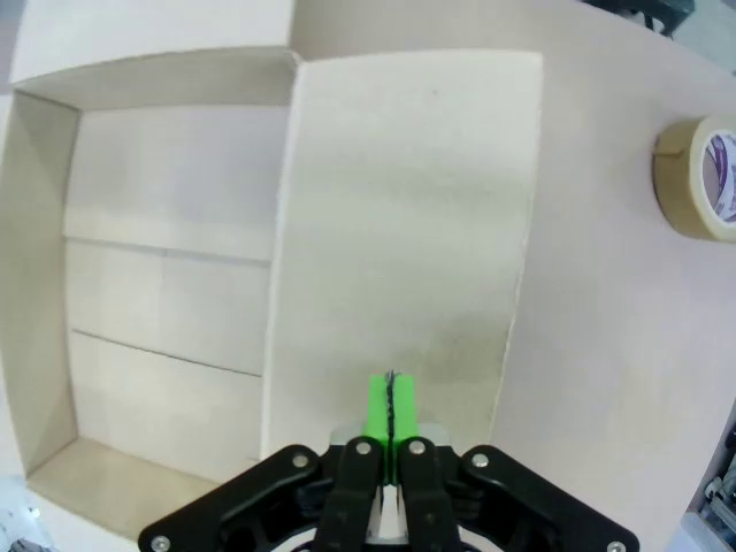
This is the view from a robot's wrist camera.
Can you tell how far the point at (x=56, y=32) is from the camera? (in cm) 19.8 cm.
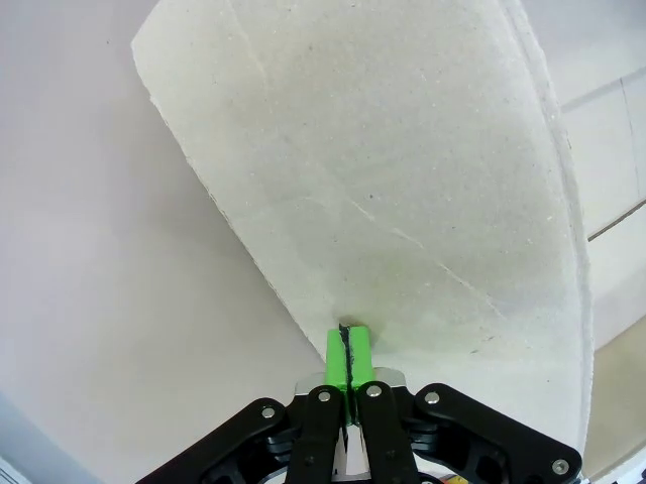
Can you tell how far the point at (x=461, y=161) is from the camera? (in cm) 10.1 cm.
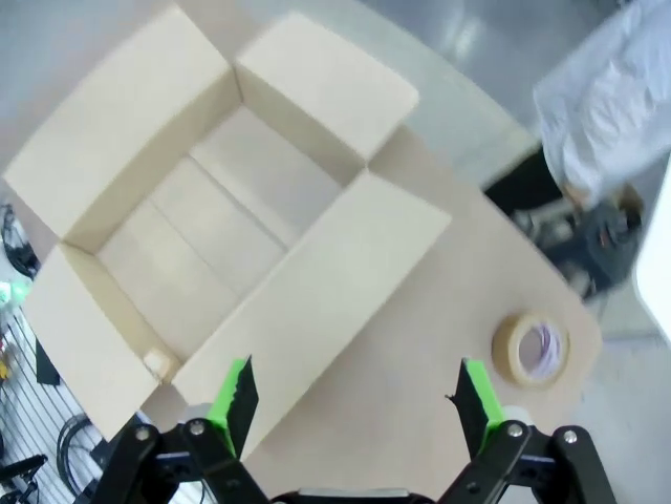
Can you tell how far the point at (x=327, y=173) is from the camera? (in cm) 54.8 cm.
